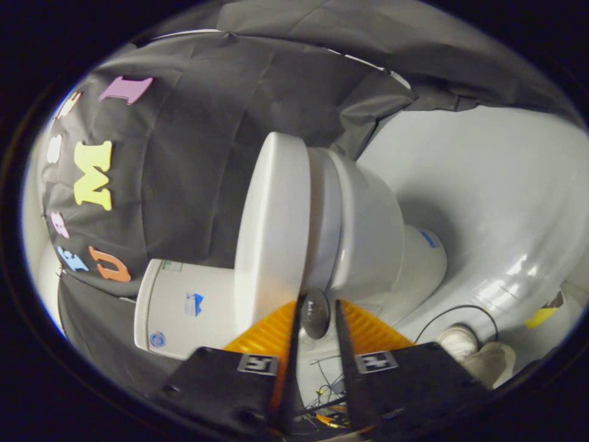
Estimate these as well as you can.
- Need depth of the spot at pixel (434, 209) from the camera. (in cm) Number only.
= 46.7
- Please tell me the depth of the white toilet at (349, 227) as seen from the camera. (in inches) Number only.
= 6.3
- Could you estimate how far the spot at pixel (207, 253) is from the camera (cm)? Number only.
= 116.1
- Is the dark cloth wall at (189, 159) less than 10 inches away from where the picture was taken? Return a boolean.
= False
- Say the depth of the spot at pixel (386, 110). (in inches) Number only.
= 27.4
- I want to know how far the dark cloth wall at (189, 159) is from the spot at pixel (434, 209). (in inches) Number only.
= 39.2
